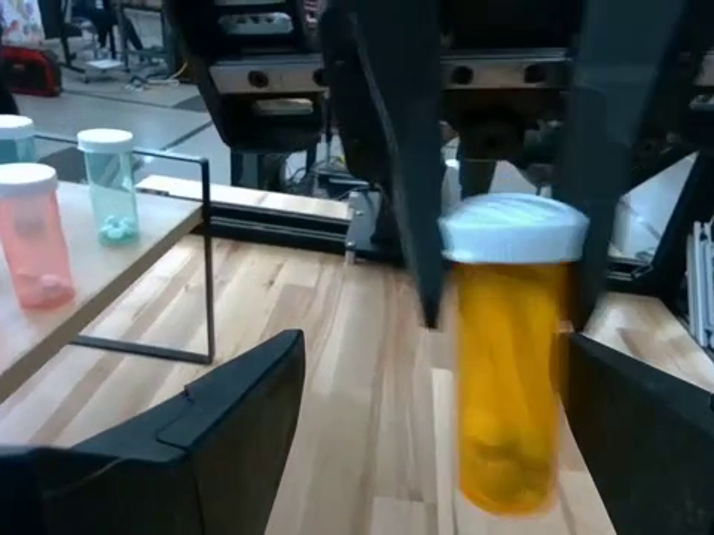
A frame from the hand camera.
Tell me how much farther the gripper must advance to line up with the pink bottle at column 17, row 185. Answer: 0.095 meters
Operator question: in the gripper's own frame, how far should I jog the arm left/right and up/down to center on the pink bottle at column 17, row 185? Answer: Left: 0.163 meters, up: 0.022 meters
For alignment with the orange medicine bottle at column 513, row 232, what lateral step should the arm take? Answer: Right: 0.012 meters
